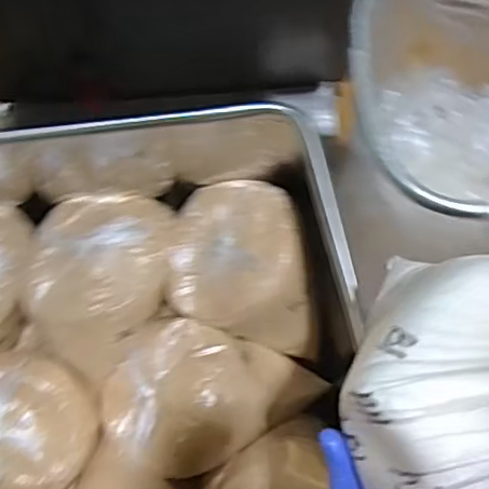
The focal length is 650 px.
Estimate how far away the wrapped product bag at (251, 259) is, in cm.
102.0
